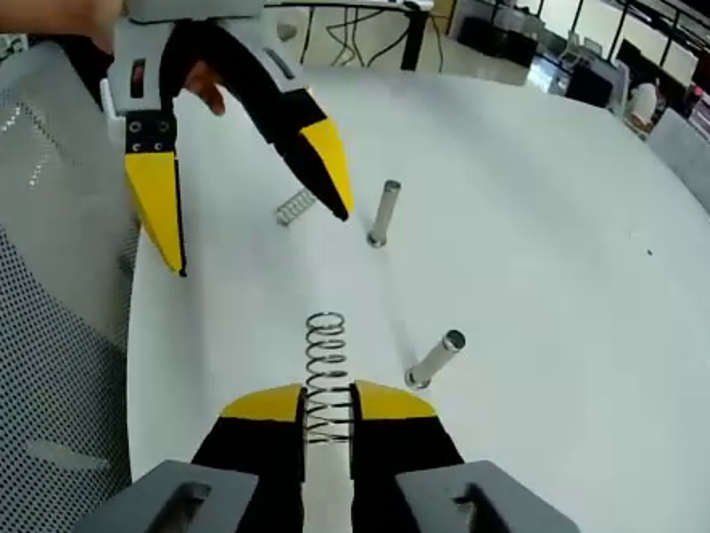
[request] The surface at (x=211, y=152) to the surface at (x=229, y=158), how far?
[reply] 2.4 centimetres
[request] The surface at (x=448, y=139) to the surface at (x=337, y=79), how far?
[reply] 21.3 centimetres
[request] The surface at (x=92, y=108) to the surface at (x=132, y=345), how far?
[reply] 20.8 centimetres
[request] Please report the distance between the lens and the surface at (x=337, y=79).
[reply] 48.7 centimetres
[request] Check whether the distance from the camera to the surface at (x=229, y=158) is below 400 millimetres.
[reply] yes
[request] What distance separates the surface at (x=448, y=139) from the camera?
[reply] 41.2 centimetres
